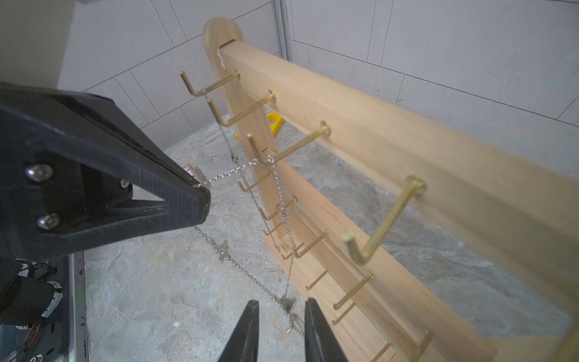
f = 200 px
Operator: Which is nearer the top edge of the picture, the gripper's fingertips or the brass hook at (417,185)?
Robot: the brass hook at (417,185)
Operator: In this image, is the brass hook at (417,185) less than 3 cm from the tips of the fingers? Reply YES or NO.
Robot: NO
